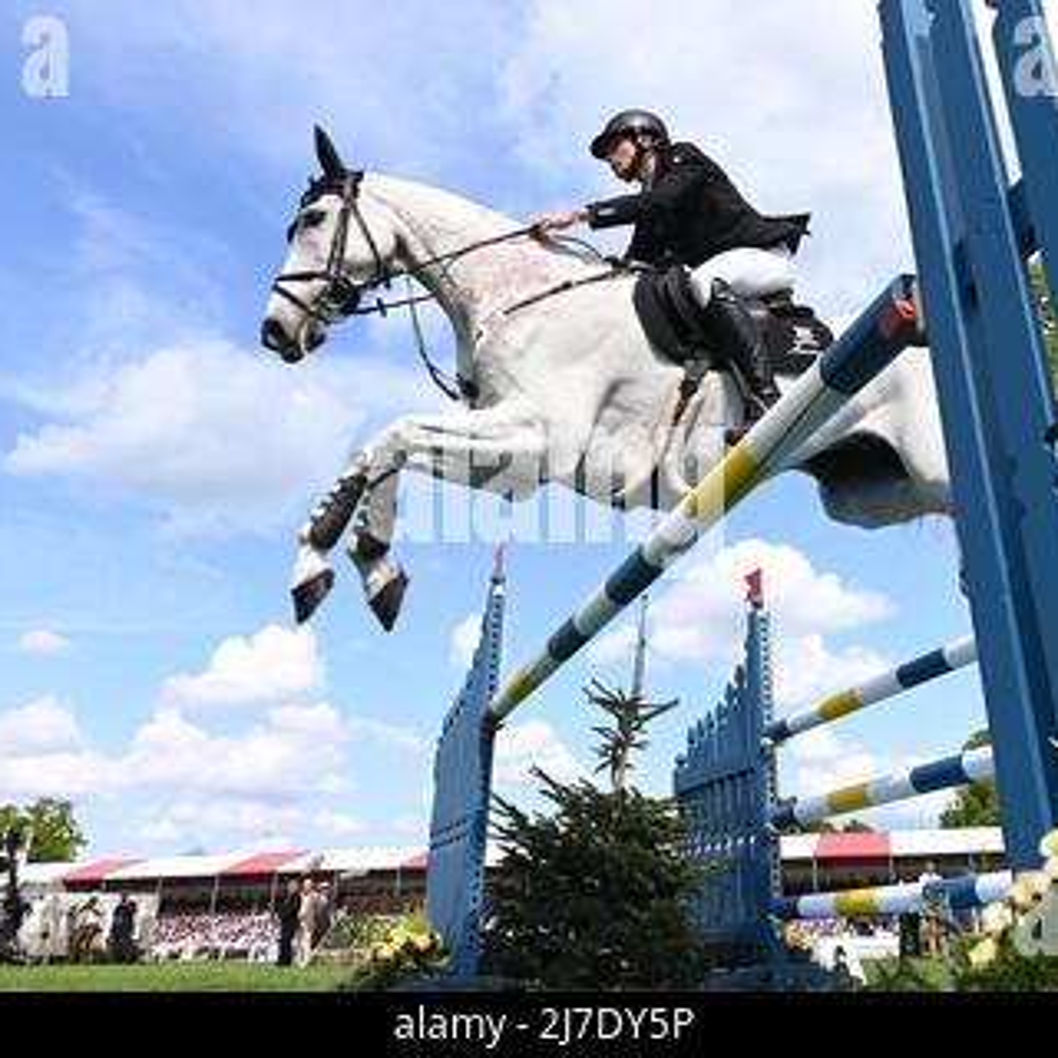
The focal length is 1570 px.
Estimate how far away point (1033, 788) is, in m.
2.387
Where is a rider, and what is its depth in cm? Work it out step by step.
Location: (695, 236)
Endpoints: (610, 120), (778, 395)
Apparent span = √((778 − 610)² + (395 − 120)²) = 322 px
True span ≈ 100.1 cm
Depth = focal length × true span ÷ apparent span = 1570 × 100.1 ÷ 322 = 488.1 cm
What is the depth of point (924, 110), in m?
2.722
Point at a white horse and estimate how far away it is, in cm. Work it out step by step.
Location: (547, 381)
Endpoints: (269, 309), (950, 487)
Apparent span = √((950 − 269)² + (487 − 309)²) = 704 px
True span ≈ 206.4 cm
Depth = focal length × true span ÷ apparent span = 1570 × 206.4 ÷ 704 = 460.3 cm
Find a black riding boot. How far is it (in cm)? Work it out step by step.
Location: (742, 348)
Endpoints: (715, 282), (762, 411)
Apparent span = √((762 − 715)² + (411 − 282)²) = 137 px
True span ≈ 38.6 cm
Depth = focal length × true span ÷ apparent span = 1570 × 38.6 ÷ 137 = 442.4 cm
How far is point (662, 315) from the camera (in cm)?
459.2
